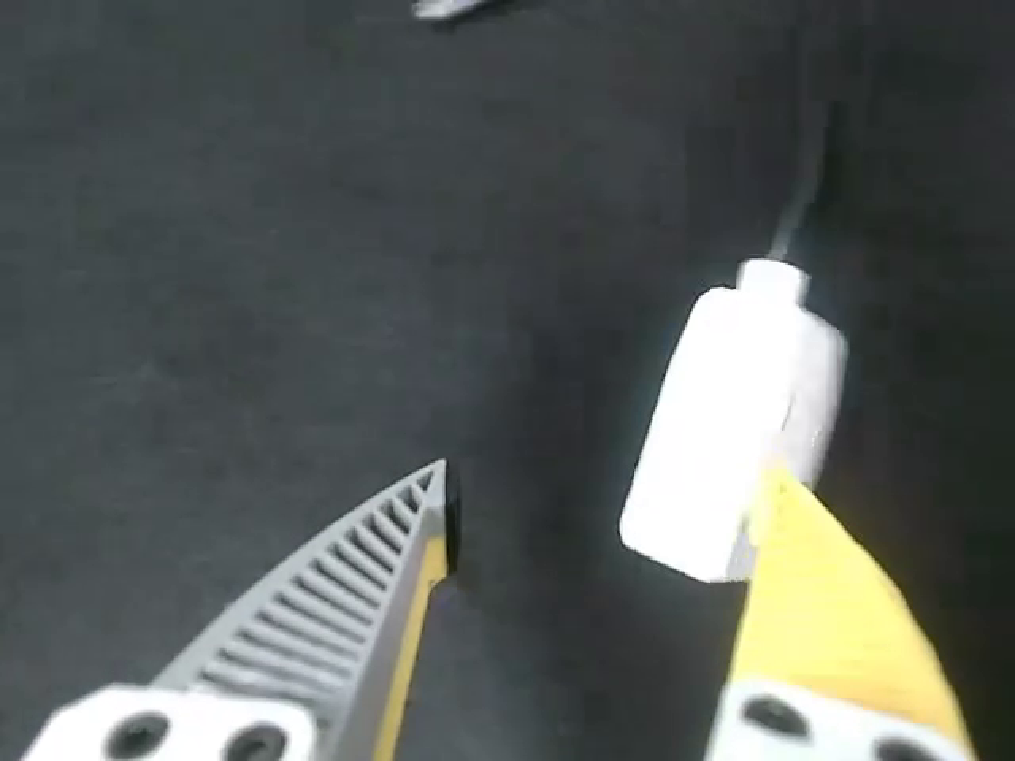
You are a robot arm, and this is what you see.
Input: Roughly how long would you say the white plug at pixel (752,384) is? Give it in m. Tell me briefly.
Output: It's 0.053 metres long.
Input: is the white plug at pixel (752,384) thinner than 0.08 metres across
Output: yes
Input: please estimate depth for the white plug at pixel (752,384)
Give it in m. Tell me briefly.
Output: 0.115 metres from the camera.
